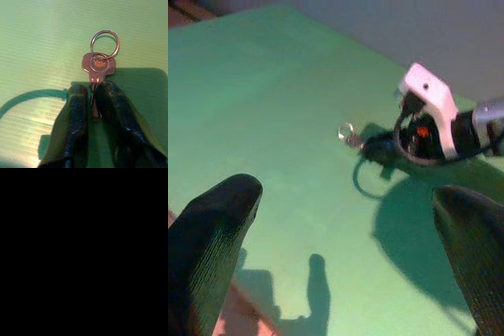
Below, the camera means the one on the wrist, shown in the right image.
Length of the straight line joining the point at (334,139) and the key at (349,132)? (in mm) 28
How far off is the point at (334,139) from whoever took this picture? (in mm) 403
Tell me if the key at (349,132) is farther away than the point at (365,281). Yes.
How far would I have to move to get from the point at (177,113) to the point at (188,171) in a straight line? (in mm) 106
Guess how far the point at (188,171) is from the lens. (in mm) 319
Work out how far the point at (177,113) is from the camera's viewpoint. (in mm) 373
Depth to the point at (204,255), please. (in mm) 60
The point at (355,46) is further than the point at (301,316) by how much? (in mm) 333
